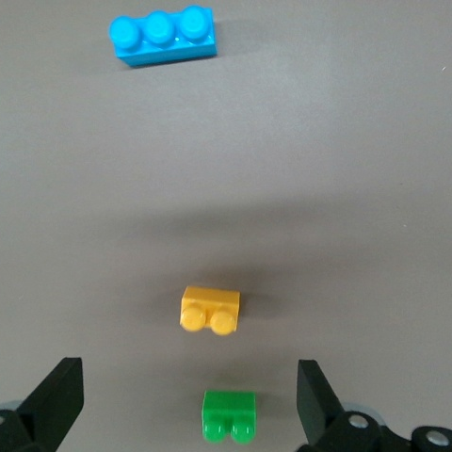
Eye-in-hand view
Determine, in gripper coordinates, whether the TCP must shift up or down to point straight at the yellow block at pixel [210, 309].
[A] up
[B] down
B
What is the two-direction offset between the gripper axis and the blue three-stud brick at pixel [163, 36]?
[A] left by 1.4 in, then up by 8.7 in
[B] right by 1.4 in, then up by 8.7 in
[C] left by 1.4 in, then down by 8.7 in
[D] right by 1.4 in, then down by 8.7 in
A
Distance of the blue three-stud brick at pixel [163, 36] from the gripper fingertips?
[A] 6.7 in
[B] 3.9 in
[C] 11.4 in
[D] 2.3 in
C
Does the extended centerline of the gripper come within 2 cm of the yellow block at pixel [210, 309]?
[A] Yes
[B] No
B
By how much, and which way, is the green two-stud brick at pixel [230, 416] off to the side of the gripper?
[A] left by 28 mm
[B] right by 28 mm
B
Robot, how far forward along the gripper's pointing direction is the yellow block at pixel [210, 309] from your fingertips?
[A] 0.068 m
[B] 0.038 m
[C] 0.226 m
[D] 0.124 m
C
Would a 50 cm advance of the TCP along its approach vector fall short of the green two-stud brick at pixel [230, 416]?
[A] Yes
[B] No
B
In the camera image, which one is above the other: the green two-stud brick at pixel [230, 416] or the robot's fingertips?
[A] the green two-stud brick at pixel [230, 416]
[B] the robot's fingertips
B
